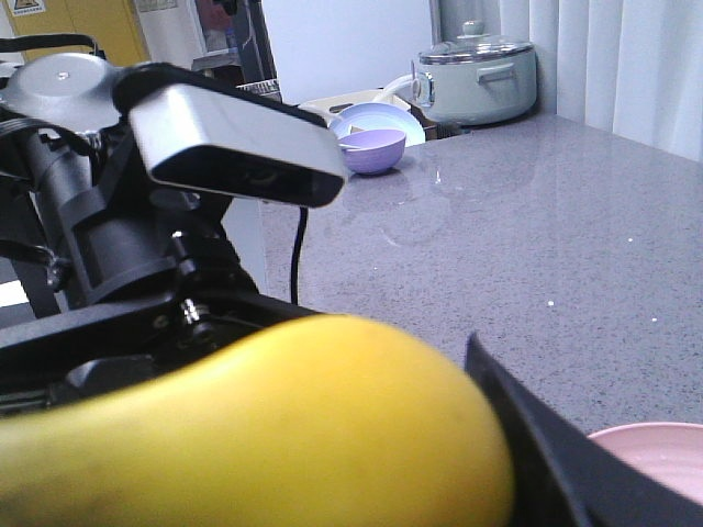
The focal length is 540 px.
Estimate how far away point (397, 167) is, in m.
0.963
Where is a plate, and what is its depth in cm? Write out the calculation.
Position in the image: (367, 115)
Edge pixels: (342, 117), (422, 128)
Apparent span = √((422 − 342)² + (128 − 117)²) = 81 px
Actual span ≈ 17.9 cm
Distance from the camera = focal length × actual span ÷ apparent span = 540 × 17.9 ÷ 81 = 119.3 cm
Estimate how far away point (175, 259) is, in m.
0.172
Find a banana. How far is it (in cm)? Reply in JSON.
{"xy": [327, 419], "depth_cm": 6.8}
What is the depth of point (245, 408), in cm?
6.7
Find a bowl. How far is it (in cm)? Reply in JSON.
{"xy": [379, 148], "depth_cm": 90.5}
